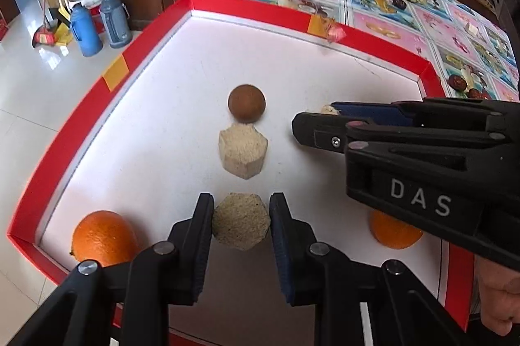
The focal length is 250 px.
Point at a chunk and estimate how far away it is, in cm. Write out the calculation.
Pixel: (241, 225)
Edges: (239, 250), (242, 192)
Size in pixels = sqrt((242 - 239)**2 + (250 - 192)**2) = 58 px
Physical size ~ 2.6 cm
Depth = focal length * physical size / size in pixels = 250 * 2.6 / 58 = 11.2 cm
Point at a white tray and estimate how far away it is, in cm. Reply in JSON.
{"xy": [325, 72], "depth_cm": 20.6}
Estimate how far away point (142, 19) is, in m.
1.45
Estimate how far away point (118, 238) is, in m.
0.10
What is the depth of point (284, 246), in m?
0.08
